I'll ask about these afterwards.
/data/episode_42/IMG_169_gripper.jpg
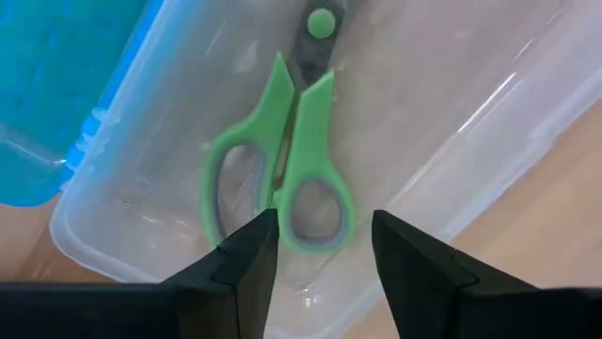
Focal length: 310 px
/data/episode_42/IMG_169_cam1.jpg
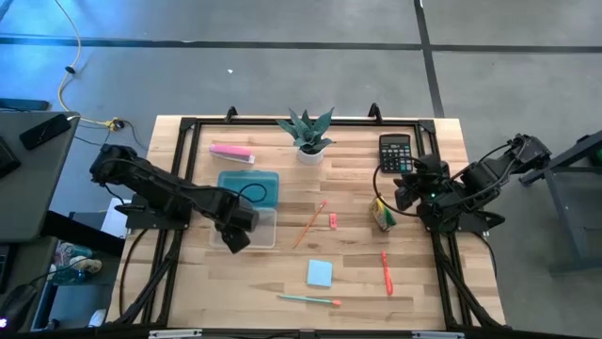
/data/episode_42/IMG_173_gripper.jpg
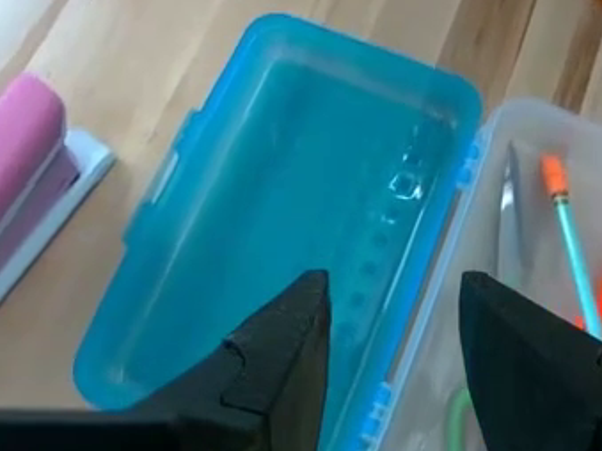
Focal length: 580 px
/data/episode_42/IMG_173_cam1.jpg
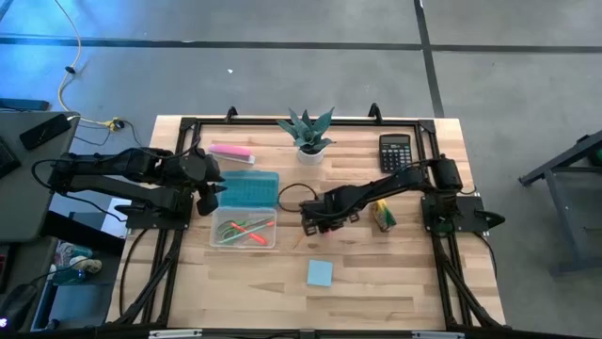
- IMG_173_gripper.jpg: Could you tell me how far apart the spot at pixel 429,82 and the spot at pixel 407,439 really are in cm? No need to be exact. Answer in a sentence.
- The direct distance between the spot at pixel 429,82 and the spot at pixel 407,439 works out to 19 cm.
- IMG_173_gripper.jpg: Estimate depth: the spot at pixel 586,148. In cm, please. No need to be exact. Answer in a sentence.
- The spot at pixel 586,148 has a depth from the camera of 30 cm.
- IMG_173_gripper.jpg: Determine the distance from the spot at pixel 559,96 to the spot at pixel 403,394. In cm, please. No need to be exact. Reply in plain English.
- Straight-line distance, the spot at pixel 559,96 to the spot at pixel 403,394: 20 cm.
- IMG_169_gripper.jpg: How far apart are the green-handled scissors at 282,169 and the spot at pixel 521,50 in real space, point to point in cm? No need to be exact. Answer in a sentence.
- The vector from the green-handled scissors at 282,169 to the spot at pixel 521,50 has a length of 12 cm.
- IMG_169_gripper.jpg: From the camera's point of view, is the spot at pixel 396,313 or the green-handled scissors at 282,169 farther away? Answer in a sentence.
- Depth comparison of the green-handled scissors at 282,169 and the spot at pixel 396,313: the farther is the green-handled scissors at 282,169.
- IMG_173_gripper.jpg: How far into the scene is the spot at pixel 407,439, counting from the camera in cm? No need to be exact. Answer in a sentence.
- The distance from the camera to the spot at pixel 407,439 is 29 cm.
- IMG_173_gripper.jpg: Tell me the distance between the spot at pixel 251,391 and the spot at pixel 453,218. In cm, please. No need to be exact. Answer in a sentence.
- The spot at pixel 251,391 and the spot at pixel 453,218 sit about 24 cm from each other.
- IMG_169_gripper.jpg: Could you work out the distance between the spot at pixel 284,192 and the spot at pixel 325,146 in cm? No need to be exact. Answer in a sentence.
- The estimated distance from the spot at pixel 325,146 to the spot at pixel 284,192 is 3 cm.
